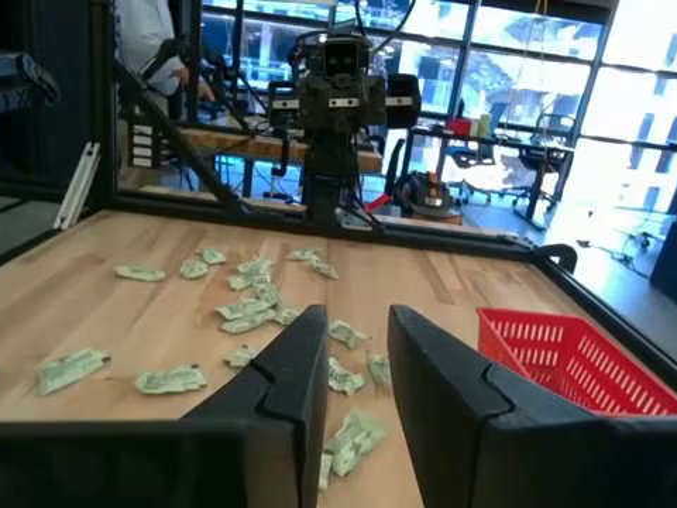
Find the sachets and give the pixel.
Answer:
(381, 370)

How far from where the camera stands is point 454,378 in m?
0.071

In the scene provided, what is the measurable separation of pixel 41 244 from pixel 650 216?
5112 millimetres

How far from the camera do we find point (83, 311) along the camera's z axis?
442 mm

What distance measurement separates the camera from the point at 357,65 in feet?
1.798

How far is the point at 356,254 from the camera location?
2.314ft

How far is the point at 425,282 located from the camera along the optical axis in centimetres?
63.7

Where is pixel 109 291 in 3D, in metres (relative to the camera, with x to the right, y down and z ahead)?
(-0.249, 0.041, 0.490)

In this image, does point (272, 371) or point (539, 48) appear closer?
point (272, 371)

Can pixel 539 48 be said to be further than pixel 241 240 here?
Yes

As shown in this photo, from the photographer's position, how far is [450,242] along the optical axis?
78.8 cm

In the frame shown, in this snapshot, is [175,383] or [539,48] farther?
[539,48]

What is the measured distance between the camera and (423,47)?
4.315 metres

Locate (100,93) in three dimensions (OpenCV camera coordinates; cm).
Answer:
(-36.0, -24.2, 67.8)

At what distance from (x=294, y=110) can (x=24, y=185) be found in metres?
0.506

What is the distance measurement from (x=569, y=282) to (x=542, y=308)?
106mm

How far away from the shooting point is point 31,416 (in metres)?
0.307

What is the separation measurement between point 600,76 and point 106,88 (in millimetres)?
4725
